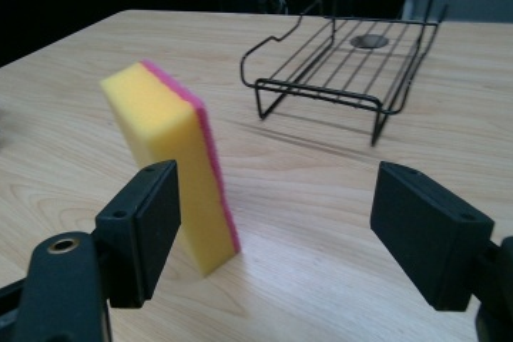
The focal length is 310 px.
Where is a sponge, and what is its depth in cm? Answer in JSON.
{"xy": [158, 111], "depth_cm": 12.6}
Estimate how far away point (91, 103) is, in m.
0.378
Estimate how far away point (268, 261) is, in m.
0.192
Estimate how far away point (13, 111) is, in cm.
39.0
